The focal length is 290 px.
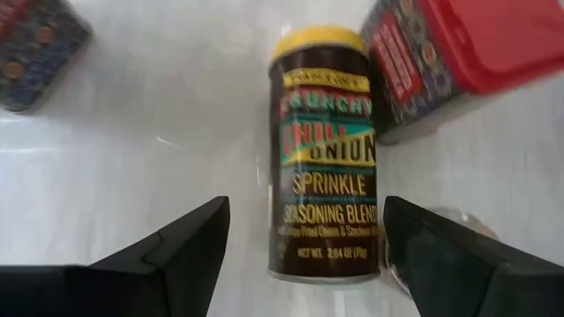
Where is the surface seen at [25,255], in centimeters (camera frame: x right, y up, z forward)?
(-12.8, -4.7, 14.1)

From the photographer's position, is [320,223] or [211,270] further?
[320,223]

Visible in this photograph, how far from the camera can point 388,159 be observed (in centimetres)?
16.9

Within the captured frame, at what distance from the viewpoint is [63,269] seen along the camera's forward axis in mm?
35

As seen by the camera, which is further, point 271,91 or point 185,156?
point 185,156

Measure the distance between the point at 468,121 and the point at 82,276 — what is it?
0.207 metres

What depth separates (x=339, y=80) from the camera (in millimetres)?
119

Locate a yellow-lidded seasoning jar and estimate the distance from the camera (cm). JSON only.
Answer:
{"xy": [324, 154], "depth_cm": 11.2}

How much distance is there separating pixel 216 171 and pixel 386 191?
9.8 centimetres

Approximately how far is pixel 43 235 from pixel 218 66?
0.129 meters

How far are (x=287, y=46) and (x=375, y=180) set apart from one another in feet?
0.227

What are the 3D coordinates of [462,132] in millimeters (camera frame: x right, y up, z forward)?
(112, 18, 178)

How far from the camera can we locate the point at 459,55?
9.2cm

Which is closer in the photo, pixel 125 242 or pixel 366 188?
pixel 366 188

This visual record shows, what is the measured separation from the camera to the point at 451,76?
0.096 m

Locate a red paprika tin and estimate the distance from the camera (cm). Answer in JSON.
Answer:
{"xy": [445, 61], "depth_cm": 9.7}

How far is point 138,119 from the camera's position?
0.159 metres

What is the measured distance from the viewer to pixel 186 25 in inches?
6.81

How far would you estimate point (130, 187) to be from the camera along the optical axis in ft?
0.498
